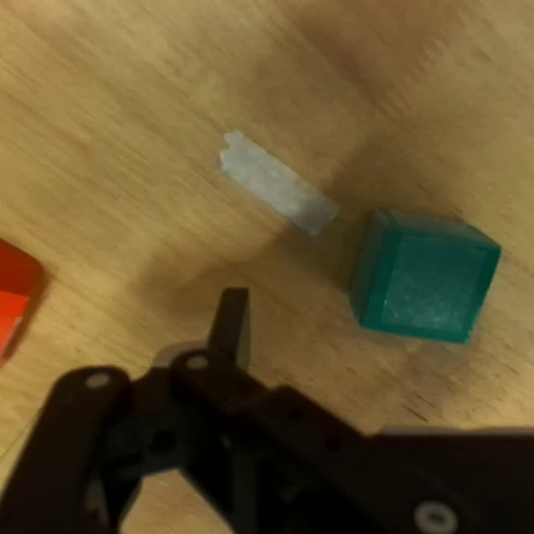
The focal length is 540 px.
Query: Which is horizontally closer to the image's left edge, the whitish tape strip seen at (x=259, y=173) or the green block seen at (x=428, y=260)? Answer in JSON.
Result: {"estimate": "the whitish tape strip"}
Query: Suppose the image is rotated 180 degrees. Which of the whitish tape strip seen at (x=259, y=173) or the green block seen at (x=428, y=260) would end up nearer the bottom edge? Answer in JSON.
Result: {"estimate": "the whitish tape strip"}
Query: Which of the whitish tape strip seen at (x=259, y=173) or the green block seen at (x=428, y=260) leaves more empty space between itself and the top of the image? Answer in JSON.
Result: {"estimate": "the green block"}
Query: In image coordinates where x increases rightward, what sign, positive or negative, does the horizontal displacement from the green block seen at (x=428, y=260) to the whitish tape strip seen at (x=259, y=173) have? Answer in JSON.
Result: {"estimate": "negative"}
